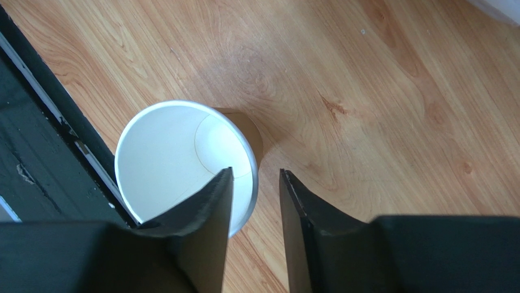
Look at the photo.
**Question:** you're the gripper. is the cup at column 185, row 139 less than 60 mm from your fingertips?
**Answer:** no

